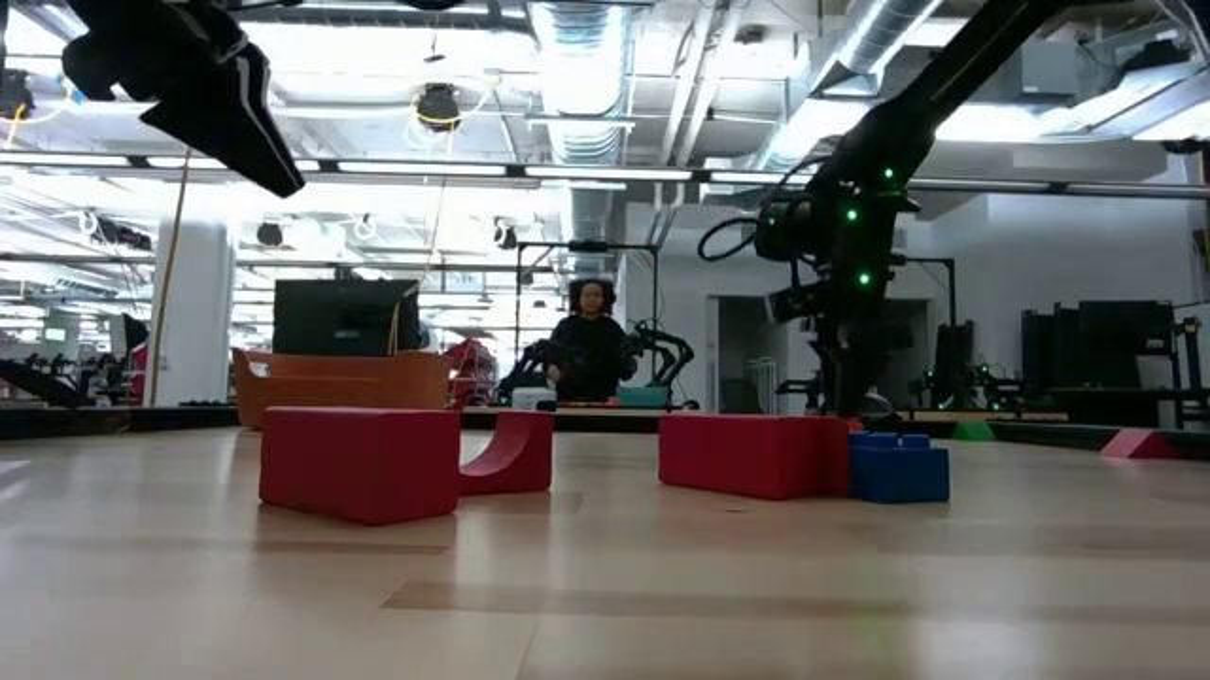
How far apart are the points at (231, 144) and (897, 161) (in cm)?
53.0
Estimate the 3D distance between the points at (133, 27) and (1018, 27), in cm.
61.1
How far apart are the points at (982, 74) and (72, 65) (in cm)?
63.1
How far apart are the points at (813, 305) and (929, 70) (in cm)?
22.8
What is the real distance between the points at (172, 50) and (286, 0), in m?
0.126
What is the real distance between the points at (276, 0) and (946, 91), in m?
0.522
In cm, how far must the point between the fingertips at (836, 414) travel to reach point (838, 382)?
5.4
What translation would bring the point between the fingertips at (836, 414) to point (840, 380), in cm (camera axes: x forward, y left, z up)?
-4.1, 1.2, 3.7
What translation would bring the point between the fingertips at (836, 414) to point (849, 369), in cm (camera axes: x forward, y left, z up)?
-4.1, 0.3, 4.7
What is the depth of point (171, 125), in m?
0.330
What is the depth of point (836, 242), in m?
0.589
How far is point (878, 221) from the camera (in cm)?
57.0
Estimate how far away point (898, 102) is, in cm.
56.3
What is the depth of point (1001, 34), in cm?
51.1
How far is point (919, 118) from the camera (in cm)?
54.9
